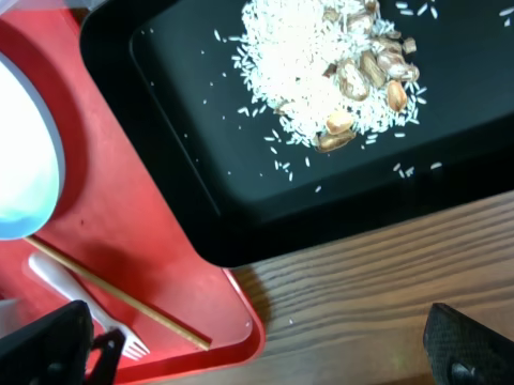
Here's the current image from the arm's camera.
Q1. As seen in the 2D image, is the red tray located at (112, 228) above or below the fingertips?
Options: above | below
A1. above

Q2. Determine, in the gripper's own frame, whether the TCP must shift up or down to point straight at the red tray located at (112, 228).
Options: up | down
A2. down

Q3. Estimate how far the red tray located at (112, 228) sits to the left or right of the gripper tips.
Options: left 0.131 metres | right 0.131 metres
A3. left 0.131 metres

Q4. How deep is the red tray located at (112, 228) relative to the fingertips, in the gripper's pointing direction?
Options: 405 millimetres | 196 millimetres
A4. 196 millimetres

